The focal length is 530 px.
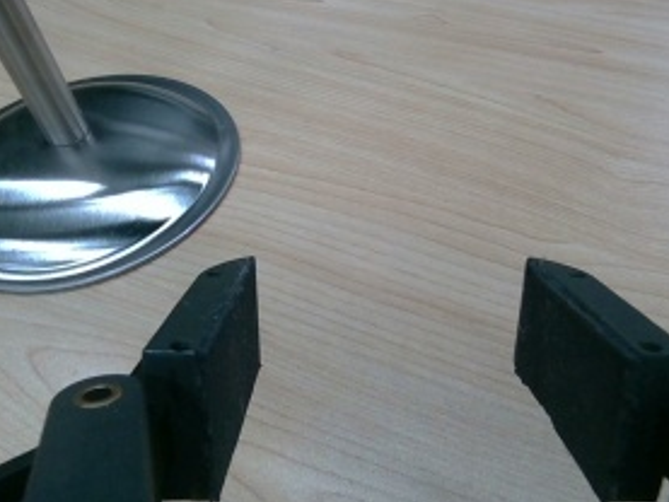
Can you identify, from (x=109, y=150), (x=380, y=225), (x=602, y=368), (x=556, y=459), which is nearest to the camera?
(x=602, y=368)

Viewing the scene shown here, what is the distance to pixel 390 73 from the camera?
29.2 centimetres

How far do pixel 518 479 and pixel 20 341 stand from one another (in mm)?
179

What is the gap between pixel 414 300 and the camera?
0.648ft

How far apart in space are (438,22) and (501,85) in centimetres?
7.3

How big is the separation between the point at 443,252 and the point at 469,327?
0.116 feet

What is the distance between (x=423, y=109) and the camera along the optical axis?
27.0cm

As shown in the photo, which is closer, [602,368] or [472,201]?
[602,368]

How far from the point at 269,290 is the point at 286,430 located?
5.6 centimetres

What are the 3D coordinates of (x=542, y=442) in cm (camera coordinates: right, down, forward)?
(6.5, 6.0, 16.2)

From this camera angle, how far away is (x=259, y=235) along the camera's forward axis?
221mm

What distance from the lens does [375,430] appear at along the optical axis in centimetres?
16.7

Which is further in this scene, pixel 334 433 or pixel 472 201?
pixel 472 201

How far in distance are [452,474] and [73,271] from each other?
0.527 feet

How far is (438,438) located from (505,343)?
0.141 ft

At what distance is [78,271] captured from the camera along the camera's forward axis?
0.21 m

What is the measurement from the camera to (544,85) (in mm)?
279

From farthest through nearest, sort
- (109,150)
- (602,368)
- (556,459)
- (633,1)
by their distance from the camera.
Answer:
(633,1), (109,150), (556,459), (602,368)

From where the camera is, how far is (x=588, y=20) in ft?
1.05

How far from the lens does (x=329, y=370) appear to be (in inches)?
7.12

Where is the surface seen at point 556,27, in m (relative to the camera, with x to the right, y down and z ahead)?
(0.134, -0.135, 0.315)

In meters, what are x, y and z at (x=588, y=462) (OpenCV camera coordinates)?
(0.040, 0.033, 0.081)

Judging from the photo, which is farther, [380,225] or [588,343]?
[380,225]
